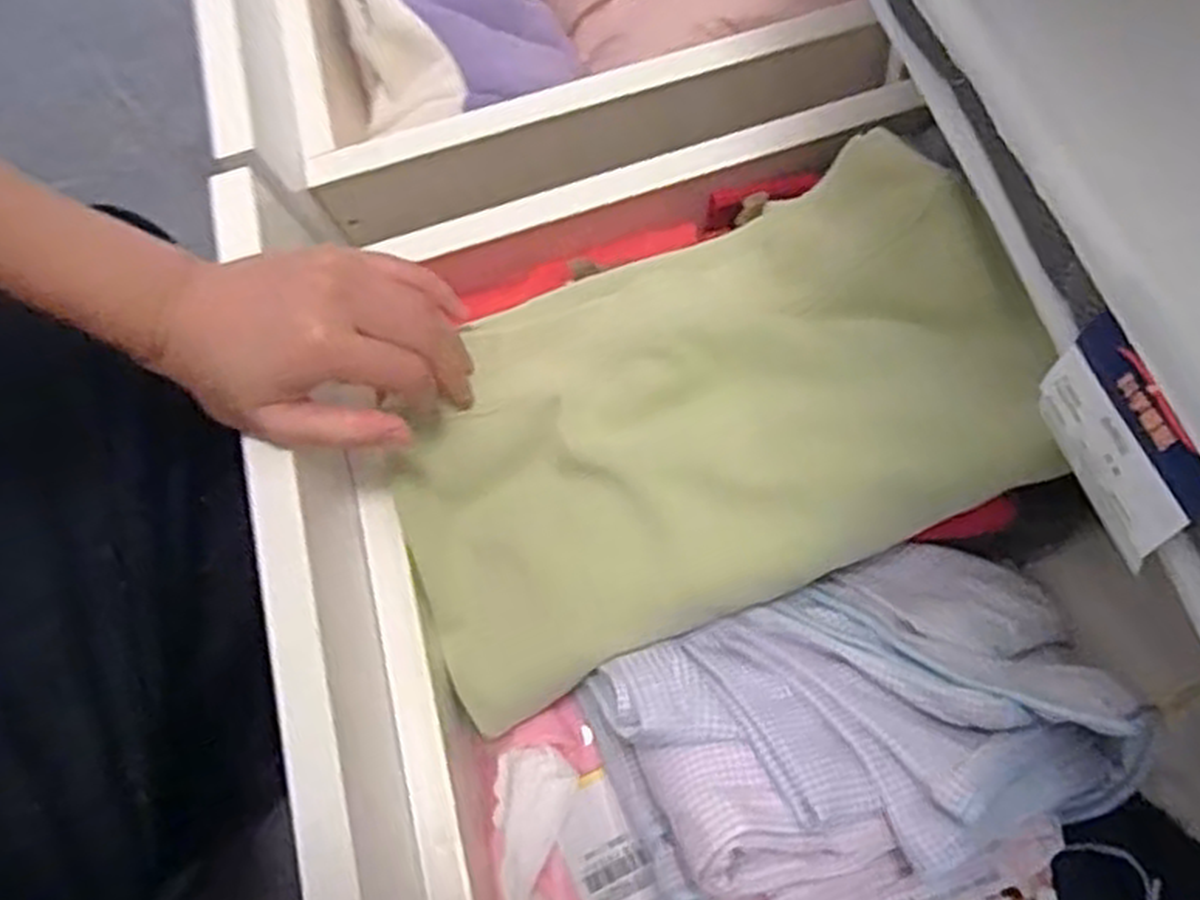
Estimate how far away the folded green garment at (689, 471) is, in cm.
43.6
